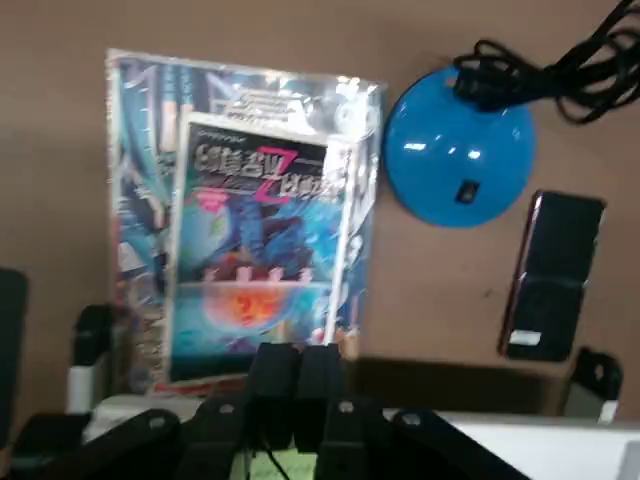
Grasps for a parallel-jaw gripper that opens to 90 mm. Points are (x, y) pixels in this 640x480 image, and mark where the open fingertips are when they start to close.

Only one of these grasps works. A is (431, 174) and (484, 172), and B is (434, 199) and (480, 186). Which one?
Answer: B

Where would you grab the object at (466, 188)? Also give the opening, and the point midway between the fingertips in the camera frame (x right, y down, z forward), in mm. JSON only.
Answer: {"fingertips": [[429, 195], [484, 192]], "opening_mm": 51, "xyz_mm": [116, -43, 335]}

